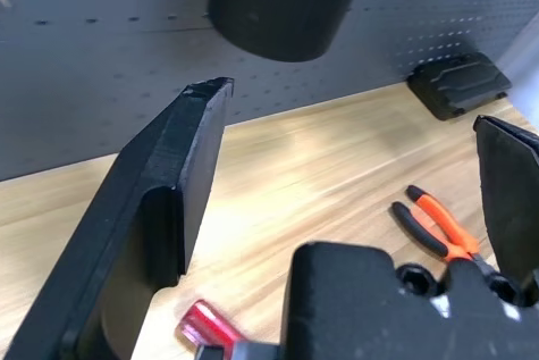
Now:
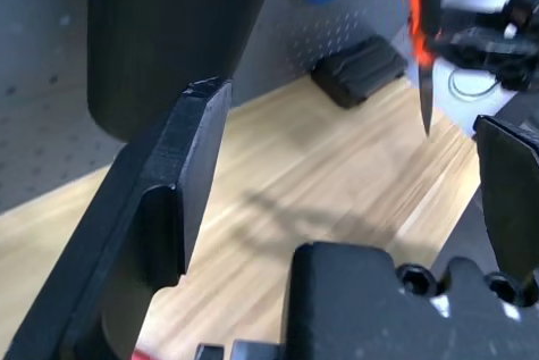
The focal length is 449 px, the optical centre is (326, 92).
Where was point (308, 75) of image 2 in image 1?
[404, 82]
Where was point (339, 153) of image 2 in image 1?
[433, 161]
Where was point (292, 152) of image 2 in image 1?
[383, 152]
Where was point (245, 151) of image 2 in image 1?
[335, 143]
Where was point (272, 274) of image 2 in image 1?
hidden
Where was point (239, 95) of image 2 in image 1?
[336, 86]
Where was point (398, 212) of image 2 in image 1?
hidden
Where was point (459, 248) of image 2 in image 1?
out of view
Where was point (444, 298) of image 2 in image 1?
on the gripper
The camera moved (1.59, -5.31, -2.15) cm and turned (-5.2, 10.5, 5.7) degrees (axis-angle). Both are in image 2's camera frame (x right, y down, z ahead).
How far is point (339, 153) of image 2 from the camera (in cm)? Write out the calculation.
Same point in image 1: (433, 161)
Lens distortion: small
Corrected for the turn = (433, 161) rotated by (5.2, -10.5, -5.7) degrees = (352, 112)
Shift in y = 112 − 153 = -41 px
Pixels from centre = 112 − 92 = 20 px
Depth = (focal length × move down − pixels from centre × move ahead) / shift = (449 × (-5.31) − 20 × (-2.15)) / (-41) = (-2384.19 − (-43)) / (-41) = -2341.19 / (-41) = 57.1 cm
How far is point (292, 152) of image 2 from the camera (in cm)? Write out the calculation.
Same point in image 1: (383, 152)
Lens distortion: small
Corrected for the turn = (383, 152) rotated by (5.2, -10.5, -5.7) degrees = (304, 109)
Shift in y = 109 − 152 = -43 px
Pixels from centre = 109 − 92 = 17 px
Depth = (focal length × move down − pixels from centre × move ahead) / shift = (449 × (-5.31) − 17 × (-2.15)) / (-43) = (-2384.19 − (-36.55)) / (-43) = -2347.64 / (-43) = 54.6 cm
